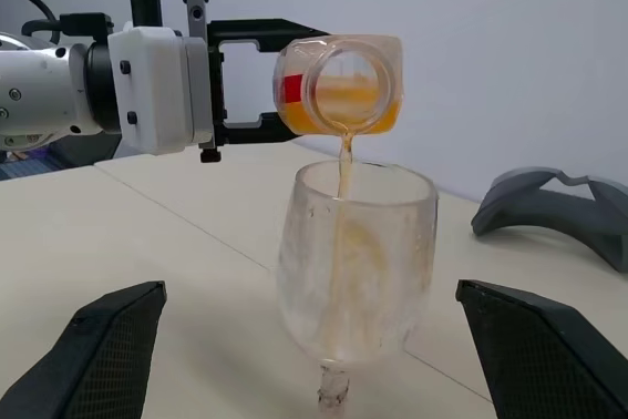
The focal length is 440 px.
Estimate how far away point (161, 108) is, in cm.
19.7
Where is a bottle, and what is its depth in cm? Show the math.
Location: (336, 81)
Endpoints: (274, 85), (401, 85)
Size in pixels = 401 - 274 = 127 px
Real size ~ 5.6 cm
Depth = focal length * real size / size in pixels = 440 * 5.6 / 127 = 19.4 cm
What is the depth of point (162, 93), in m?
0.20
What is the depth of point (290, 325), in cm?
20.4
